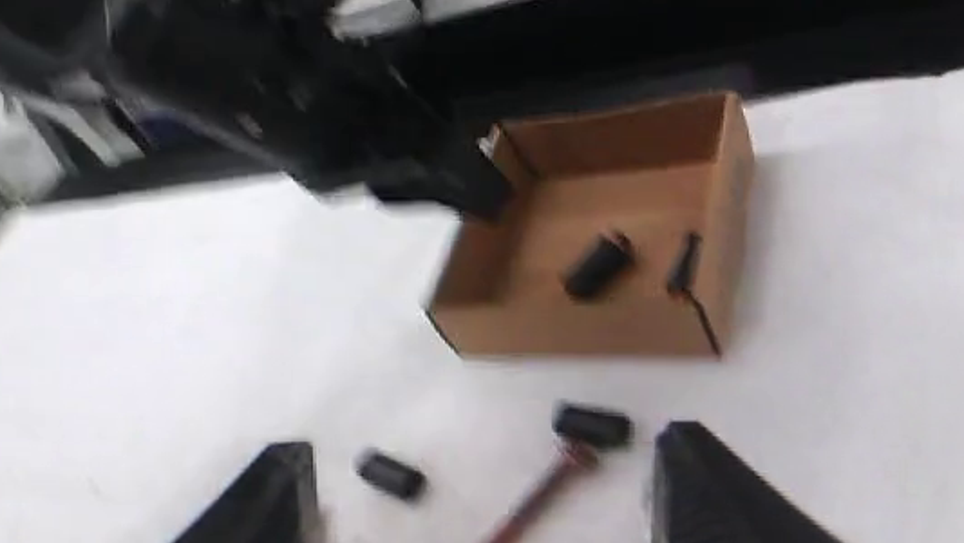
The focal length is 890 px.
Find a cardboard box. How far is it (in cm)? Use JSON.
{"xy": [655, 172], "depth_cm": 53.2}
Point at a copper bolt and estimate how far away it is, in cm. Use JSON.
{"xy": [579, 458], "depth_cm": 41.2}
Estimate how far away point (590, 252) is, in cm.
48.1
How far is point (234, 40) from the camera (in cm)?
33.4
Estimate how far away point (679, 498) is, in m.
0.10
